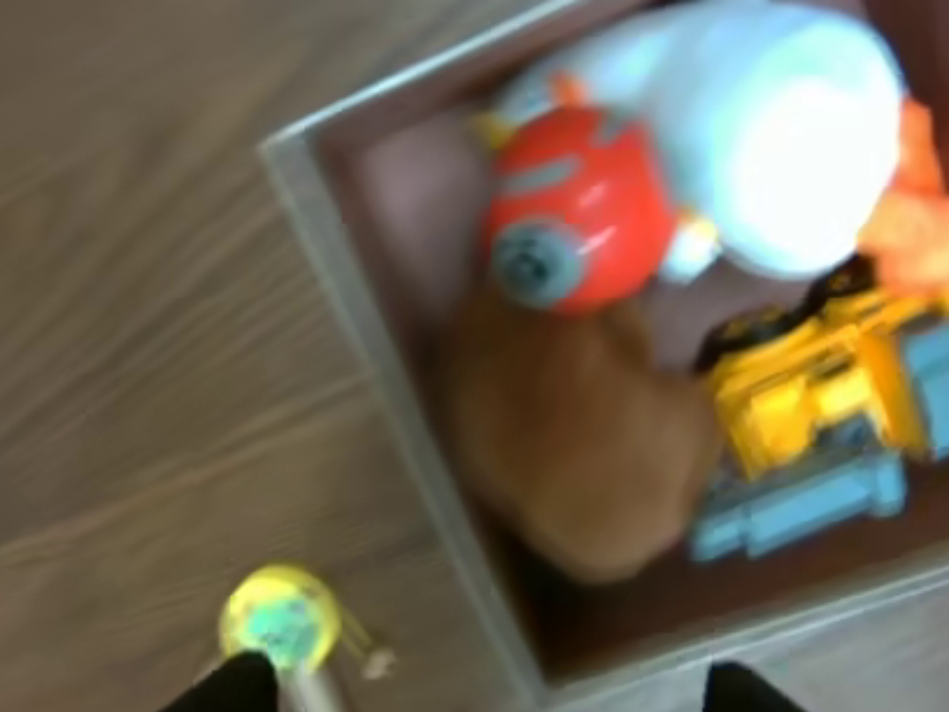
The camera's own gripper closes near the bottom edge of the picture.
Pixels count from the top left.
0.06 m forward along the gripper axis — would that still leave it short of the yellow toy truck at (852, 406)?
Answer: Yes
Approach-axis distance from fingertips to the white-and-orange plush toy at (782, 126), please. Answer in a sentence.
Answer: In the pointing direction, the distance still to close between the jaws and the white-and-orange plush toy at (782, 126) is 0.147 m.
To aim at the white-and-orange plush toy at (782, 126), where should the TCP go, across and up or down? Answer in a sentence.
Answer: Before approaching the white-and-orange plush toy at (782, 126), the arm must first move 0.078 m right and 0.054 m up.
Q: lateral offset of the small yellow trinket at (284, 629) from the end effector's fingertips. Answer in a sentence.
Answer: Measured sideways from the fingers, the position of the small yellow trinket at (284, 629) is 0.094 m left.
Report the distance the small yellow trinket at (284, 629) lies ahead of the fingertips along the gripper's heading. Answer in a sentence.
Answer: Along where the gripper points, the separation between its tips and the small yellow trinket at (284, 629) is 0.191 m.
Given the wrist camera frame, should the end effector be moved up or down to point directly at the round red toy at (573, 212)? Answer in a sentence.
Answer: To aim directly at the round red toy at (573, 212), the end effector must shift, in its own camera frame, up.
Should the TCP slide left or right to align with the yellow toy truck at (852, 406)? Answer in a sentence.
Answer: With the gripper as reference, the yellow toy truck at (852, 406) sits to the right.
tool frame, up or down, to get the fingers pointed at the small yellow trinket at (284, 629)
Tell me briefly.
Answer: Shift down.
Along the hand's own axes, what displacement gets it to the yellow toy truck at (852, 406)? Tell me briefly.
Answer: Move 0.112 m right, 0.027 m down and 0.142 m forward.
